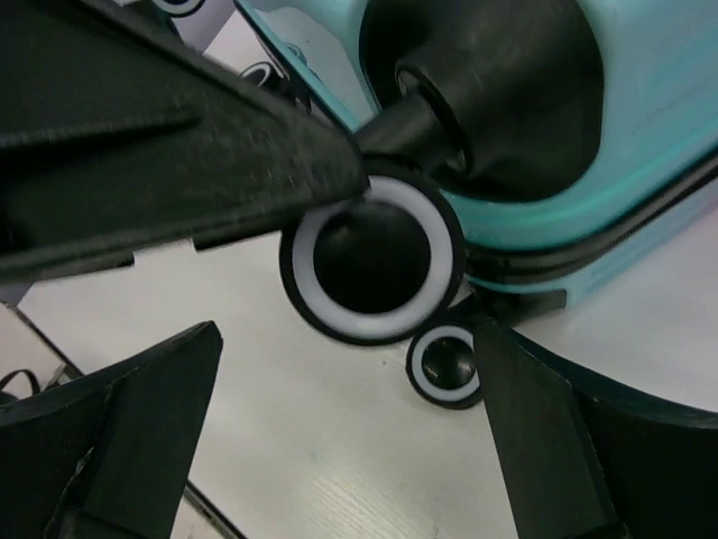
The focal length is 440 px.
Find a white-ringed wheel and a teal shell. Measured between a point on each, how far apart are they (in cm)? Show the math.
White-ringed wheel: at (373, 258), depth ≈ 12.6 cm
Teal shell: at (651, 101), depth ≈ 14.0 cm
Offset in the image plane ≈ 10.6 cm
Depth offset = 14.0 − 12.6 = 1.4 cm
Total distance = √(offset in the image plane² + depth offset²) = √(10.6² + 1.4²) = 10.7 cm
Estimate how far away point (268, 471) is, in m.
0.339
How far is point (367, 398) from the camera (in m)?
0.335
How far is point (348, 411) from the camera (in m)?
0.336
